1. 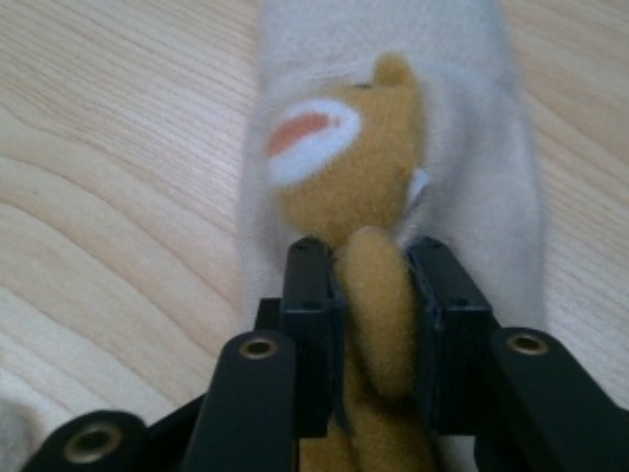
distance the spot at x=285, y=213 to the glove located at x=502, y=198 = 51 mm
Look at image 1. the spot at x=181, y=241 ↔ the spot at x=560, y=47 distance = 138 mm
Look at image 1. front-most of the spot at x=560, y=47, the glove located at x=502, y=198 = the glove located at x=502, y=198
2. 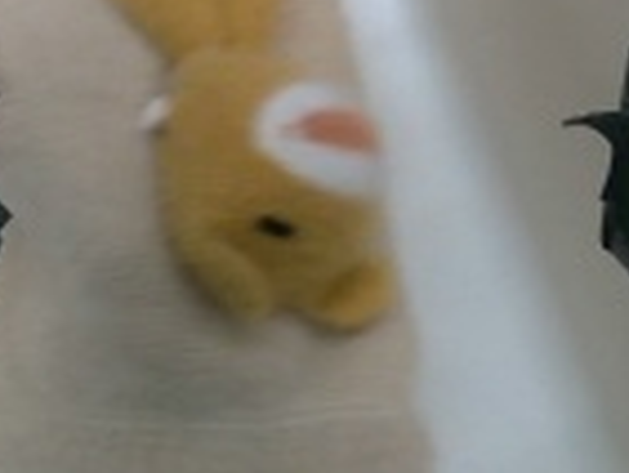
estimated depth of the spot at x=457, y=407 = 199 mm
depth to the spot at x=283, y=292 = 167 mm
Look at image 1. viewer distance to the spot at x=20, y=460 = 102 mm
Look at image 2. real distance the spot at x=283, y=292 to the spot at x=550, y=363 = 66 mm
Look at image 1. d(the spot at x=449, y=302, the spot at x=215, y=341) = 64 mm
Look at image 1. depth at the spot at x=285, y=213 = 103 mm
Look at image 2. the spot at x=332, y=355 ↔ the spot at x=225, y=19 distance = 64 mm
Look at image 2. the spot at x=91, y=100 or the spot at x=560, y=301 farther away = the spot at x=560, y=301
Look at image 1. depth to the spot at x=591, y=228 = 125 mm
